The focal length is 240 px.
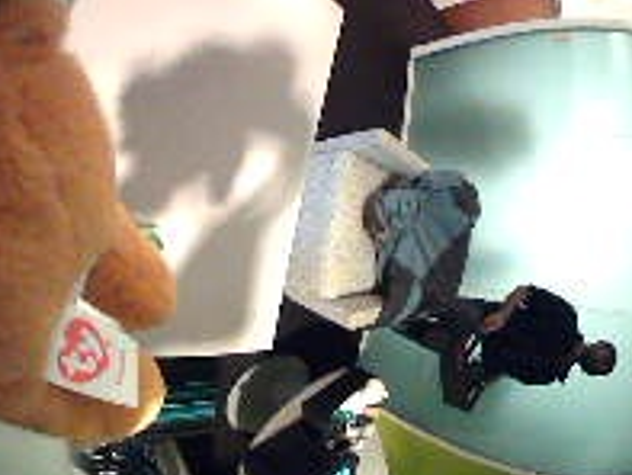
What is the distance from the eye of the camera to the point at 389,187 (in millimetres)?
1182

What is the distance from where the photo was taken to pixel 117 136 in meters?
0.233

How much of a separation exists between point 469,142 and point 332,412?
206.7 centimetres

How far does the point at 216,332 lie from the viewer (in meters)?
0.368

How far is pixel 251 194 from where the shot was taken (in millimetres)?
380

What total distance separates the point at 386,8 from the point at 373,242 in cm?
274.2

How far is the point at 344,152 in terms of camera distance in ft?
3.285

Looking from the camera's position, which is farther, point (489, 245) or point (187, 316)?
point (489, 245)

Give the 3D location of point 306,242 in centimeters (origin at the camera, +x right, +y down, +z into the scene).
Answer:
(-4.3, 2.2, 109.8)

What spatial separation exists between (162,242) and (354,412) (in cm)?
113.0

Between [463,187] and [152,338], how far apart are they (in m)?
1.374

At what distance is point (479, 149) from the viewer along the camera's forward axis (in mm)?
1621

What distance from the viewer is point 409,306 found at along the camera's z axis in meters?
1.100

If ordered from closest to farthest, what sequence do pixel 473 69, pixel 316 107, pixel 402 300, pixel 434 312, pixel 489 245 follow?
1. pixel 316 107
2. pixel 402 300
3. pixel 434 312
4. pixel 489 245
5. pixel 473 69

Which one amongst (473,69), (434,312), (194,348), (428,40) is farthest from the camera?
(428,40)

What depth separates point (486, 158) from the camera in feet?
5.178

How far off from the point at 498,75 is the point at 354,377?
2.503 m

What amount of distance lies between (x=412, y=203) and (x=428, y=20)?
3825 millimetres

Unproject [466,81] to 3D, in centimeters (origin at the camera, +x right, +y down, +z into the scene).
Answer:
(139.0, -139.1, 171.4)

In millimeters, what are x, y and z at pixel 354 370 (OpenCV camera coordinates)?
(187, 644, 1084)

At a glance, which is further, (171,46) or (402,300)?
(402,300)

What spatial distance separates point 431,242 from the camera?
3.898 feet

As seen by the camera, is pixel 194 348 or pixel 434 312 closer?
pixel 194 348
